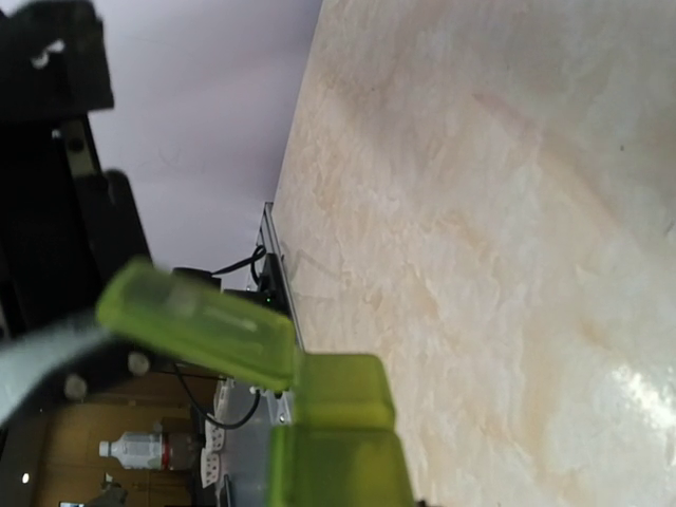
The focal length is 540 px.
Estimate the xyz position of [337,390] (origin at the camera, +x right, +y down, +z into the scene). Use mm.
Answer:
(1, 27, 105)

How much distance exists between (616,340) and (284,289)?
0.472m

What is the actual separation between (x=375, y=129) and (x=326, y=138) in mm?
129

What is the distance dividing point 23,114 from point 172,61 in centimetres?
54.5

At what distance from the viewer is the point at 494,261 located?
0.245 metres

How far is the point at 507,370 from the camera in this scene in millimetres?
226

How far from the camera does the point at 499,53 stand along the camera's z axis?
255mm

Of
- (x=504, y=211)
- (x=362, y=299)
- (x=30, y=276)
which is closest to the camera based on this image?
(x=30, y=276)

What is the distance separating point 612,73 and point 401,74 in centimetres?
20.3

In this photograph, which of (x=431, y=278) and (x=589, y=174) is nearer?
(x=589, y=174)

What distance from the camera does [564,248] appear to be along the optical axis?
0.658ft

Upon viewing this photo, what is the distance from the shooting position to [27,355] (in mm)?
120

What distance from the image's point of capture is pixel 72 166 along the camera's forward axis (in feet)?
0.586

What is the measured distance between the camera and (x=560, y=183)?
8.12 inches

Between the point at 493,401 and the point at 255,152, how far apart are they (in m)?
0.583

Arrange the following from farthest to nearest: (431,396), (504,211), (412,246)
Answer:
(412,246) > (431,396) > (504,211)

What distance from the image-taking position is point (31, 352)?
0.389 ft

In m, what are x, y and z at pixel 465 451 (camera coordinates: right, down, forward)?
(0.064, 0.095, 0.247)

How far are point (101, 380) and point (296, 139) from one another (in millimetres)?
536

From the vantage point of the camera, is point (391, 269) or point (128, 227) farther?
point (391, 269)

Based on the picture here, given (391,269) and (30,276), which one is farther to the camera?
(391,269)

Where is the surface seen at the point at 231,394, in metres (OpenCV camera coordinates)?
(-0.168, 0.234, 0.875)

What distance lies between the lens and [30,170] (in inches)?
6.71
